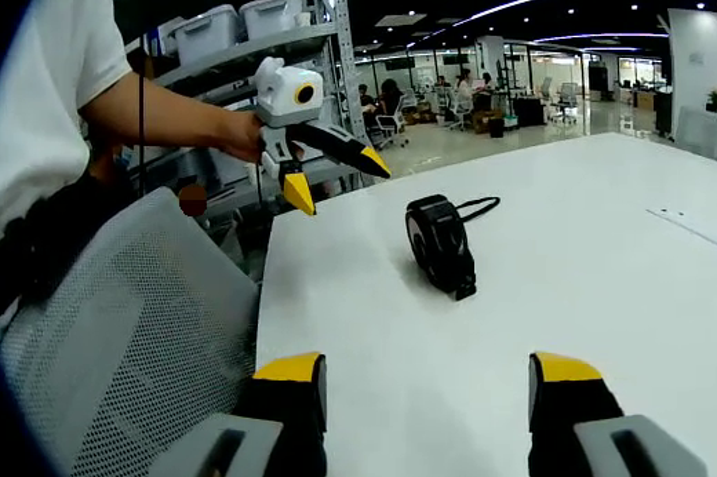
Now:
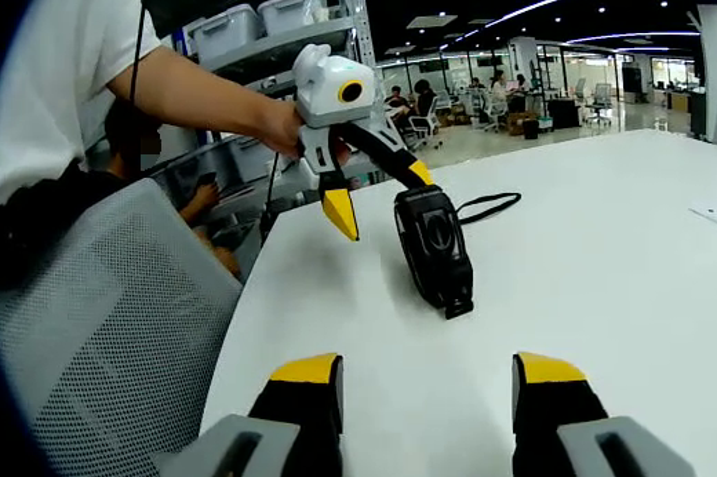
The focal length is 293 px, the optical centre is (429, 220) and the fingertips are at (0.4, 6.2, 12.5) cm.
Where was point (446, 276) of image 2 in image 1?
[455, 267]
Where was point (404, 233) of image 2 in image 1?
[419, 235]
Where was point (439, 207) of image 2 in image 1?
[448, 214]
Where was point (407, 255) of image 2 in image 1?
[417, 252]
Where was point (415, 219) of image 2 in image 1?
[431, 224]
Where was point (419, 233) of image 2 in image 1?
[435, 235]
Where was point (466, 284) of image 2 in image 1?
[469, 273]
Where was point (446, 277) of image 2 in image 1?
[455, 269]
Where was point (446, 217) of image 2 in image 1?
[454, 221]
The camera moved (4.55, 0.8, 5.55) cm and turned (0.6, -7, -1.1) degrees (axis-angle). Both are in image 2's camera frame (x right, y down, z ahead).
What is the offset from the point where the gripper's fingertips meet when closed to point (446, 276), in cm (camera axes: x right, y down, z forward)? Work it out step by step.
Same point in image 1: (455, 267)
Lens distortion: small
Corrected for the turn = (455, 267) rotated by (-0.6, 7, 1.1) degrees = (491, 272)
Parallax in x = 491 - 446 = 45 px
Pixels from centre = 491 - 429 = 62 px
Depth = (focal length * move right - pixels from centre * move ahead) / parallax = (293 * 4.55 - 62 * 5.55) / 45 = (1333.15 - 344.1) / 45 = 989.05 / 45 = 22.0 cm
Right of the camera = (x - centre x) * depth / focal length = (446 - 429) * 22.0 / 293 = 1.3 cm
Down from the camera = (y - centre y) * depth / focal length = (276 - 220) * 22.0 / 293 = 4.2 cm
Offset = (right, down, depth) - fingertips = (1.3, 4.2, 22.0) - (0.4, 6.2, 12.5) = (0.9, -2.0, 9.5) cm
Between the fingers? no
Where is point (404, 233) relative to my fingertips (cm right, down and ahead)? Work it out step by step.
Same point in image 1: (419, 235)
Lens distortion: small
Corrected for the turn = (419, 235) rotated by (-0.6, 7, 1.1) degrees = (455, 238)
Parallax in x = 455 - 404 = 51 px
Pixels from centre = 455 - 429 = 26 px
Depth = (focal length * move right - pixels from centre * move ahead) / parallax = (293 * 4.55 - 26 * 5.55) / 51 = (1333.15 - 144.3) / 51 = 1188.85 / 51 = 23.3 cm
Right of the camera = (x - centre x) * depth / focal length = (404 - 429) * 23.3 / 293 = -2.0 cm
Down from the camera = (y - centre y) * depth / focal length = (233 - 220) * 23.3 / 293 = 1.0 cm
Offset = (right, down, depth) - fingertips = (-2.0, 1.0, 23.3) - (0.4, 6.2, 12.5) = (-2.4, -5.2, 10.8) cm
Between the fingers? no
